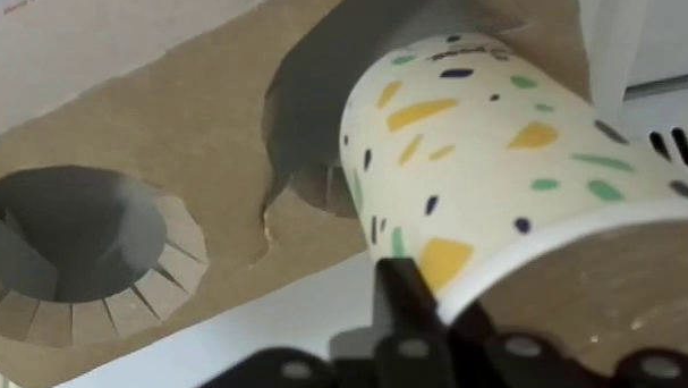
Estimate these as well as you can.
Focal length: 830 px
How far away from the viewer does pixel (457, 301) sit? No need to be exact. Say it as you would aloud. Fifteen centimetres.
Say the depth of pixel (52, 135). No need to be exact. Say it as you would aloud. Twenty-one centimetres.
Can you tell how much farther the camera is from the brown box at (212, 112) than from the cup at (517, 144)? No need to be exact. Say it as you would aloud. Five centimetres.
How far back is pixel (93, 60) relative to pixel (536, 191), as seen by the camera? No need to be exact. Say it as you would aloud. Six centimetres.
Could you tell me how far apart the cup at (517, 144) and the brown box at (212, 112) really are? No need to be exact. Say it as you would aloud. Nine centimetres.
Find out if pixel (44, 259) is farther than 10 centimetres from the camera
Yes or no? Yes.
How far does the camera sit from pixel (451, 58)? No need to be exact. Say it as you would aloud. Twenty centimetres.
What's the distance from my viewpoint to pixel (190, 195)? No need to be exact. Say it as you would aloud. Twenty-four centimetres.
